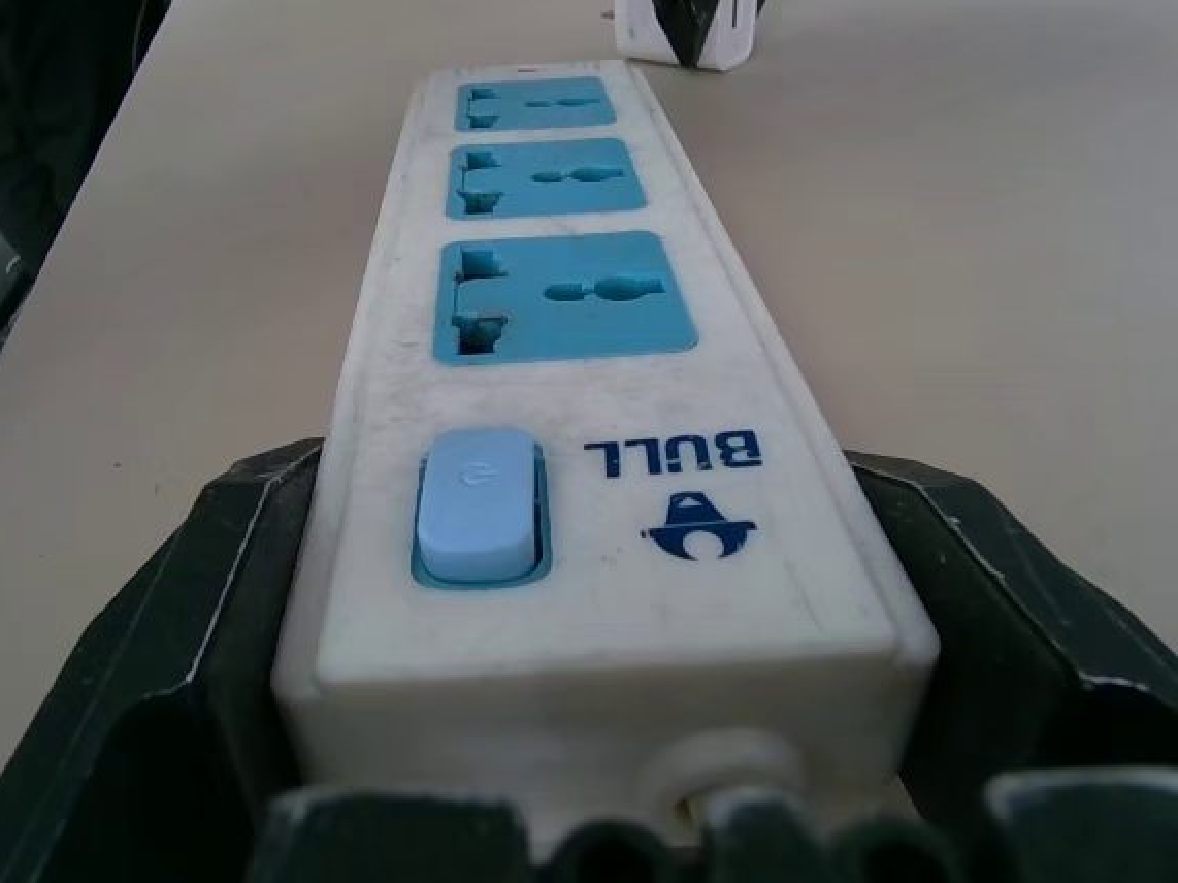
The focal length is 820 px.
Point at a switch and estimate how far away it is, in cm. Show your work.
Position in the image: (479, 535)
Endpoints: (419, 505), (537, 505)
Size in pixels = 537 - 419 = 118 px
Physical size ~ 1.0 cm
Distance = focal length * physical size / size in pixels = 820 * 1.0 / 118 = 6.9 cm
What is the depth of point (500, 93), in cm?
18.0
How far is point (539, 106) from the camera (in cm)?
17.2
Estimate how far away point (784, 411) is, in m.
0.082
